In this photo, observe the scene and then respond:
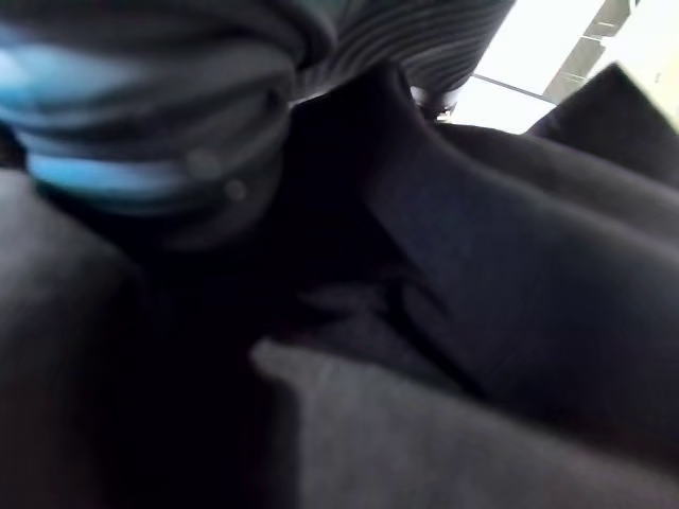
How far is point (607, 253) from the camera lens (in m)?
0.071

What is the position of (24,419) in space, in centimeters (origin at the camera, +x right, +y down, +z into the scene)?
(-6.1, 3.0, 6.7)

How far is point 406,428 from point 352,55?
7.7 centimetres

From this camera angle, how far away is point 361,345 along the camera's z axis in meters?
0.068

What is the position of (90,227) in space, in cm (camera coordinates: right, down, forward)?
(-4.2, -0.8, 6.0)

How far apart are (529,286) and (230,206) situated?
6.5cm

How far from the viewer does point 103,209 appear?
0.197ft

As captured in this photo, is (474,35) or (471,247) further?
(474,35)

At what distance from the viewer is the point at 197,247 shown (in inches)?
2.65

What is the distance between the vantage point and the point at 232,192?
0.065 meters

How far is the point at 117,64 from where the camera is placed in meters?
0.045

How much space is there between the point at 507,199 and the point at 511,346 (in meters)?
0.032

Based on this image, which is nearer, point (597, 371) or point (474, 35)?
point (597, 371)

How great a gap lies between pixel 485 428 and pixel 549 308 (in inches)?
1.13

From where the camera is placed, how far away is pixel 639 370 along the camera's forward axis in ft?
0.233

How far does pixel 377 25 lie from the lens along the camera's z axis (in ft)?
0.358

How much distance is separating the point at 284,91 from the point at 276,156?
0.012 metres

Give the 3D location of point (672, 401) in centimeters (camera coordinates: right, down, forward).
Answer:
(7.3, 2.8, 6.9)

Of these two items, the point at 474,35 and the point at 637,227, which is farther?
the point at 474,35

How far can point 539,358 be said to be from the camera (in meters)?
0.068
